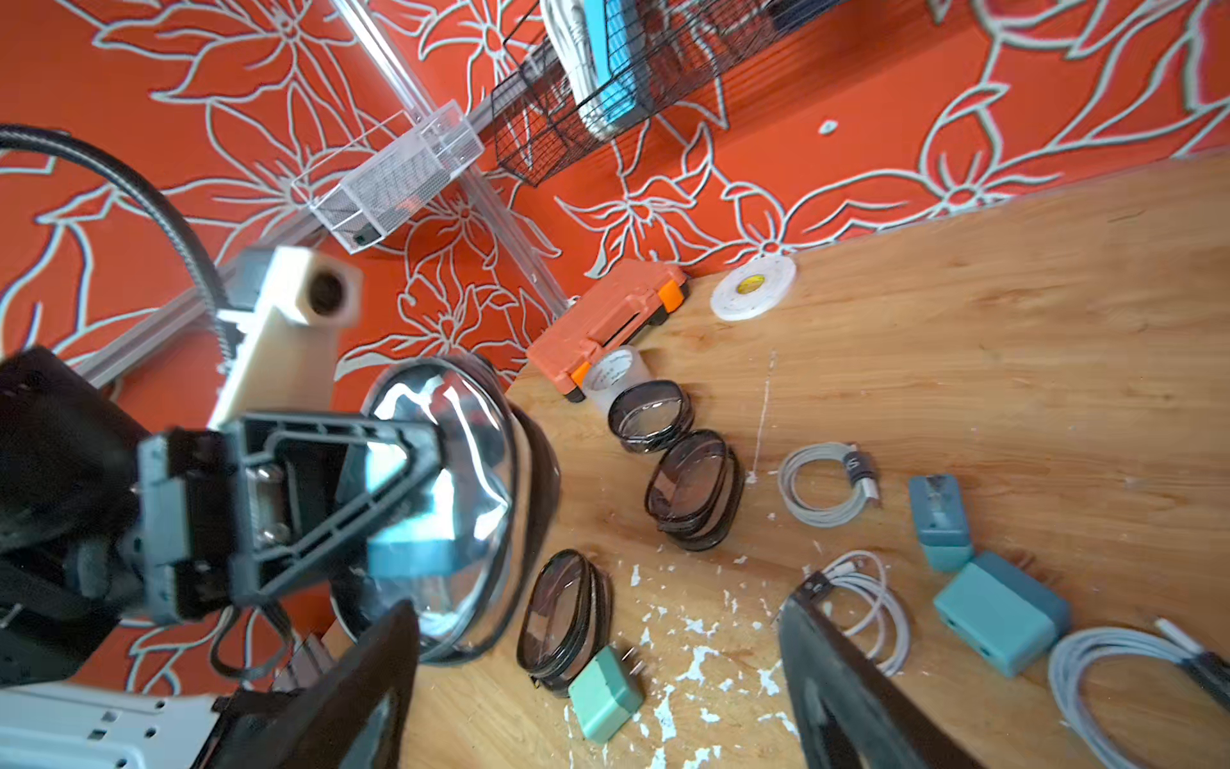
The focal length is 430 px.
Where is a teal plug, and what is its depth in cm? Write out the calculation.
Position in the image: (997, 607)
Endpoints: (971, 646), (1034, 579)
Size in the image = √((1034 − 971)² + (646 − 579)²) = 92 px
True size ≈ 4.8 cm
Depth = focal length × true size ÷ size in the image = 430 × 4.8 ÷ 92 = 22.4 cm
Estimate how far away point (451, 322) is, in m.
0.865
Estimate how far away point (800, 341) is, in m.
0.503
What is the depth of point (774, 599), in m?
0.325
